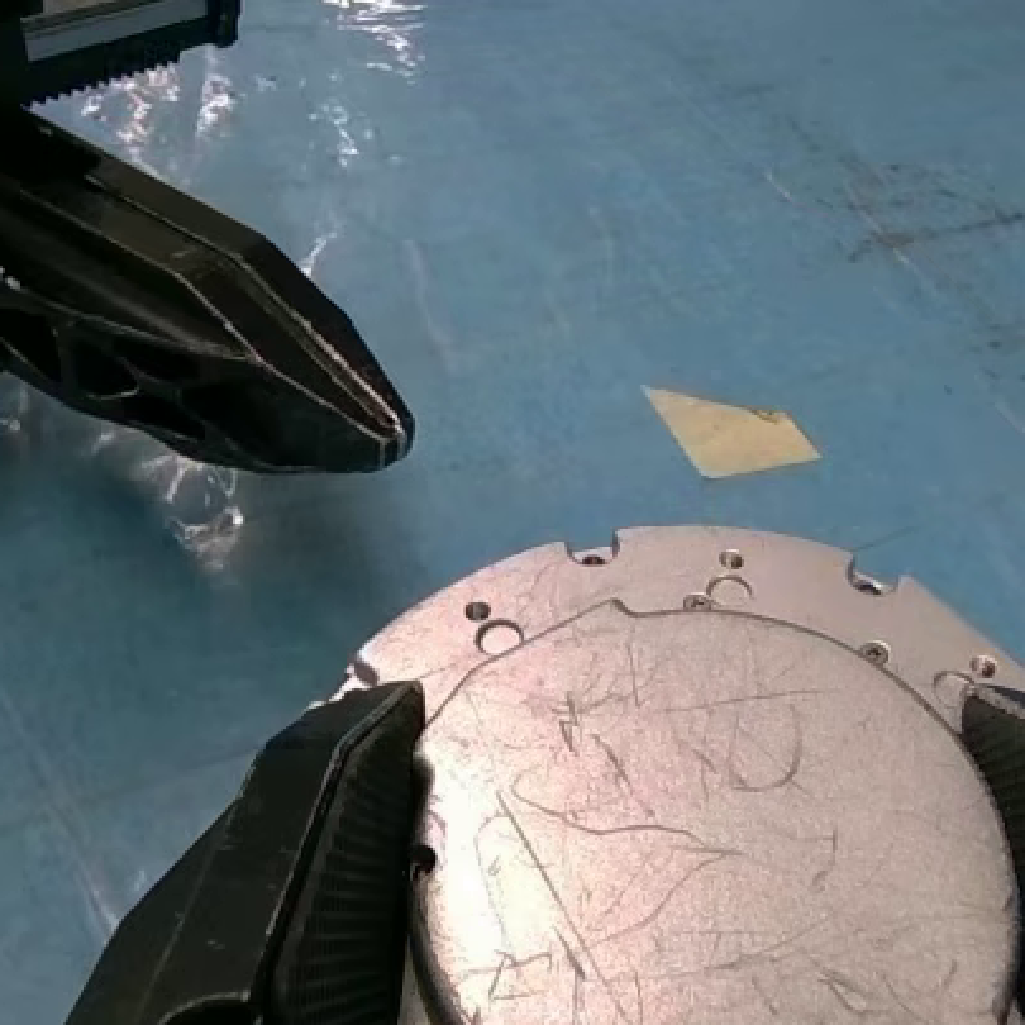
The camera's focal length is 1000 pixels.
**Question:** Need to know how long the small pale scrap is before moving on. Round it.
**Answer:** 3 centimetres

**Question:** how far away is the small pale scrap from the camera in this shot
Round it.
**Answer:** 19 centimetres

